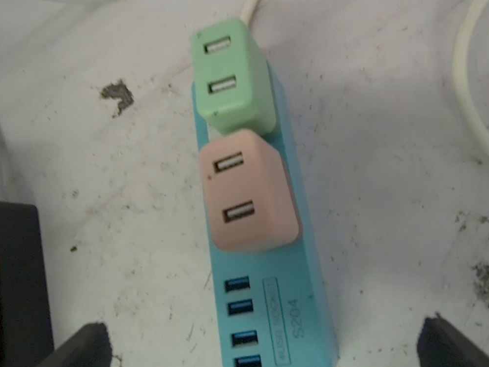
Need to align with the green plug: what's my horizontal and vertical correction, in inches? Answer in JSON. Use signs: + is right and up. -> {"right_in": -0.4, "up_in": 2.0}
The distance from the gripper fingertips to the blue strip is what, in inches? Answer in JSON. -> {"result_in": 2.4}
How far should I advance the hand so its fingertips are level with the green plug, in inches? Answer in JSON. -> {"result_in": 2.8}
